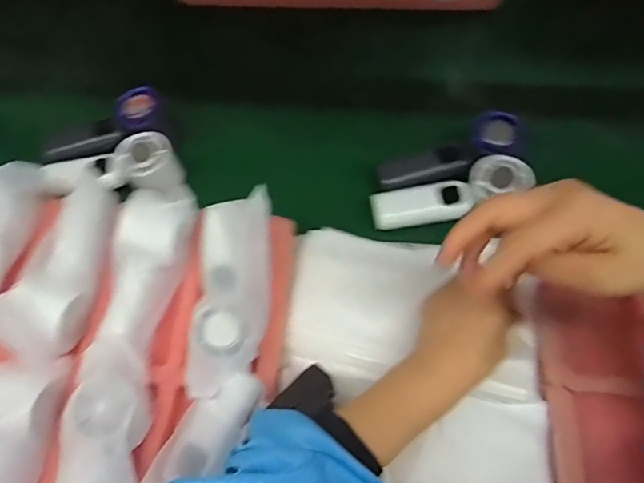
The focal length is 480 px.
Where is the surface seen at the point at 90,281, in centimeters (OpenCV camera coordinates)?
(-21.5, 3.7, 43.2)

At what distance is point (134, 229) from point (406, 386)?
27.7cm

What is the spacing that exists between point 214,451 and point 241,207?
21.4 centimetres

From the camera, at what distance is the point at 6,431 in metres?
0.372

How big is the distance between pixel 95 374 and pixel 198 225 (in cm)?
16.3

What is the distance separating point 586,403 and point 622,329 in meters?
0.074

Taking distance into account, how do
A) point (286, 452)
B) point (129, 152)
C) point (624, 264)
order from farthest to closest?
point (129, 152) → point (286, 452) → point (624, 264)

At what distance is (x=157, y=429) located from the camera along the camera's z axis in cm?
41.1

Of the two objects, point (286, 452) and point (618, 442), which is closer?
point (286, 452)

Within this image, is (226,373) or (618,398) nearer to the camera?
(226,373)

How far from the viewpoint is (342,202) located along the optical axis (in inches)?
21.34

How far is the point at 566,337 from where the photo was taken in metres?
0.472

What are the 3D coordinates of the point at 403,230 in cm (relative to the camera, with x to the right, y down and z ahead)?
(8.6, -1.1, 52.6)

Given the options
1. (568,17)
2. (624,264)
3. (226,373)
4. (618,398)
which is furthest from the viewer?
(568,17)

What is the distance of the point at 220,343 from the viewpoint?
0.398m

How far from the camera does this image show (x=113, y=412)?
38.0 centimetres

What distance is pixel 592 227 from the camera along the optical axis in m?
0.285

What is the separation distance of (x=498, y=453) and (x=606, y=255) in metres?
0.230

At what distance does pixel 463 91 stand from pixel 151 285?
0.593 metres

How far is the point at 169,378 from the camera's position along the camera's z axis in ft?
1.411

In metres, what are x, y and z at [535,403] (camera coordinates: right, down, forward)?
(0.188, 0.144, 0.441)

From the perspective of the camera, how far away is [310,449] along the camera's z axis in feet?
1.094
